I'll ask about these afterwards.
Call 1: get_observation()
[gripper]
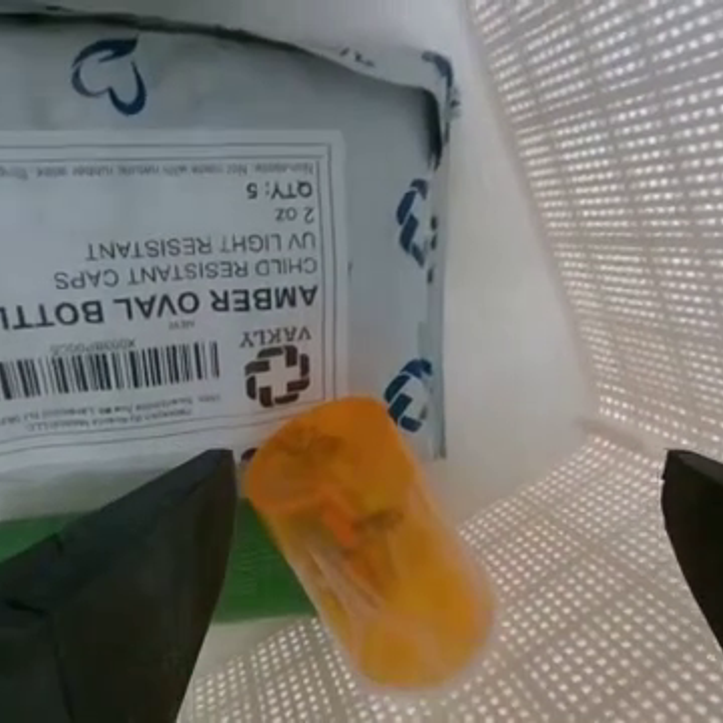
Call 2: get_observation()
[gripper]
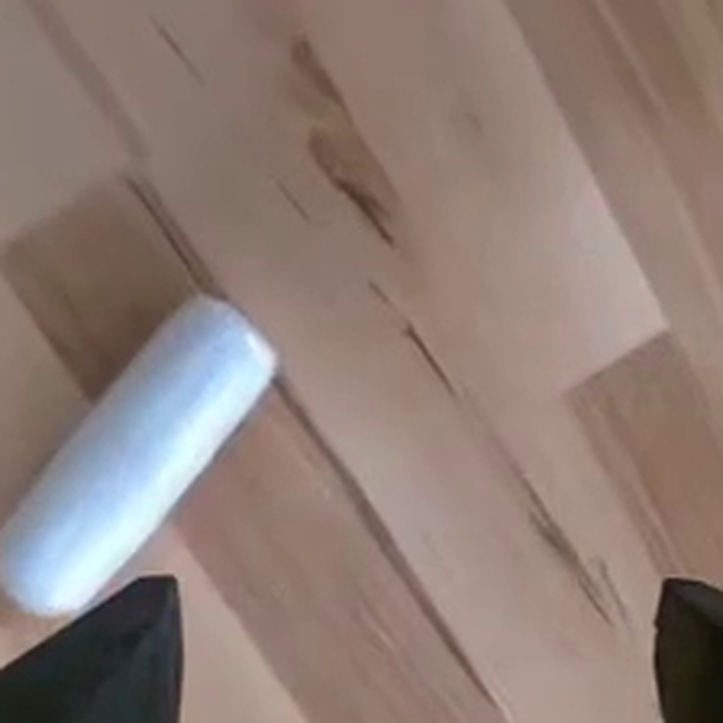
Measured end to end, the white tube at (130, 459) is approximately 8.1 cm.
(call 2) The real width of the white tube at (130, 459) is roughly 2.7 cm.
